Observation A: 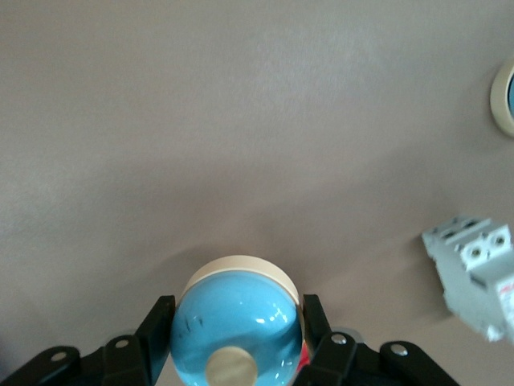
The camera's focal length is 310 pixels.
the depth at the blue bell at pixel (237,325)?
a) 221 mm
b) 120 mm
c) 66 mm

b

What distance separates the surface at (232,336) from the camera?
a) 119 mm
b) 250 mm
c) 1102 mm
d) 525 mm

a

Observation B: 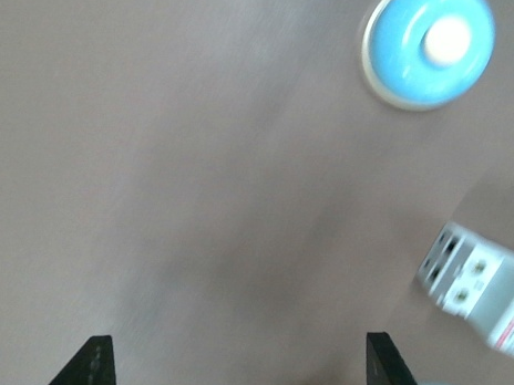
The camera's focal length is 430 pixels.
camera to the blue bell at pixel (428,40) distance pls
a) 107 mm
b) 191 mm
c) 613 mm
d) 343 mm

b

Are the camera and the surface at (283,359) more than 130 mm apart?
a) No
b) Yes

b

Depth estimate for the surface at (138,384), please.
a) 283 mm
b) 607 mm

a

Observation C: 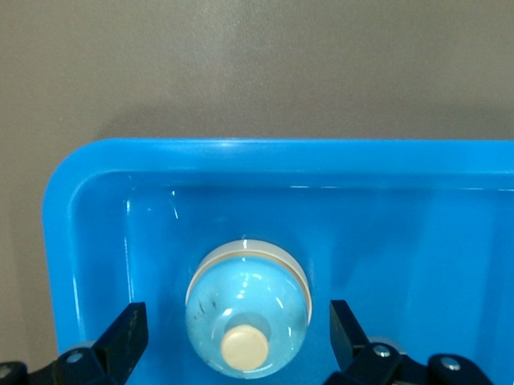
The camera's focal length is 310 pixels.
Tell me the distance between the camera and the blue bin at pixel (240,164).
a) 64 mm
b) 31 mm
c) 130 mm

c

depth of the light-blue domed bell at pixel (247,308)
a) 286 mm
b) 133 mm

b

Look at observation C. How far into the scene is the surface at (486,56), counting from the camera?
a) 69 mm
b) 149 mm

b

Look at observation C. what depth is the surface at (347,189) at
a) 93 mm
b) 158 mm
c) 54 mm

b

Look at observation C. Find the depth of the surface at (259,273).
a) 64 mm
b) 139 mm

b

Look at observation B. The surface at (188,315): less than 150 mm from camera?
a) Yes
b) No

b

